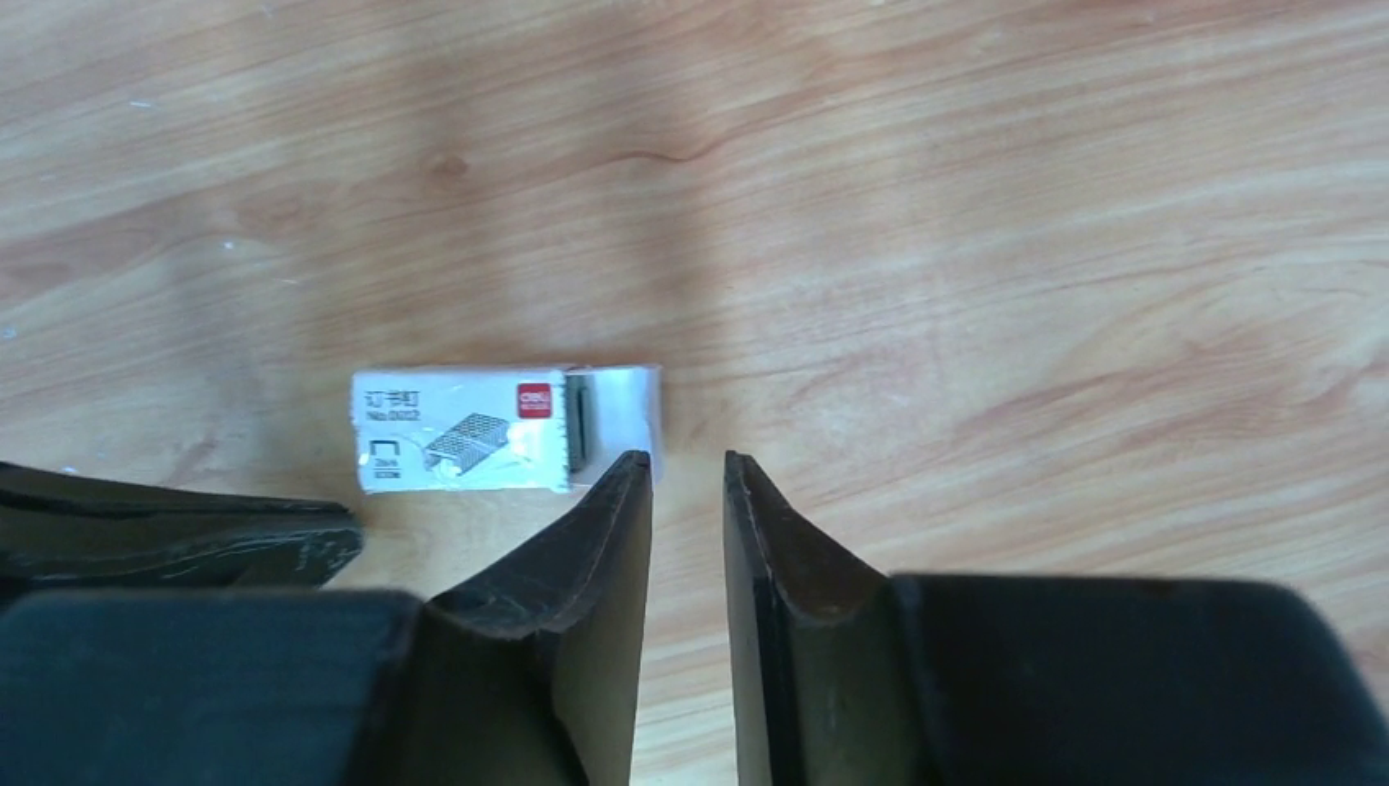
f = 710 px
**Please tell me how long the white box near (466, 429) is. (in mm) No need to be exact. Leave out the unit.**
75

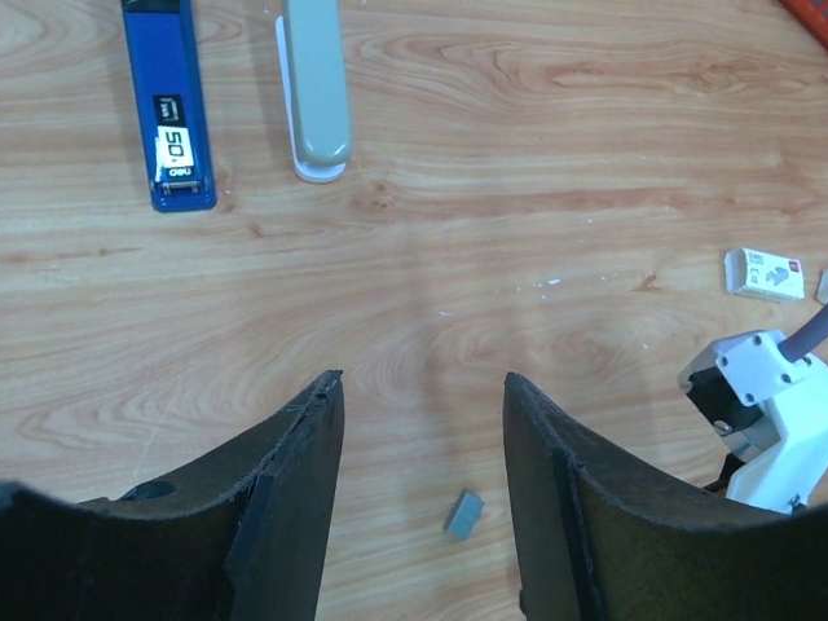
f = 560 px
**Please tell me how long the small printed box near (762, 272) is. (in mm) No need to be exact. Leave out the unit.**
59

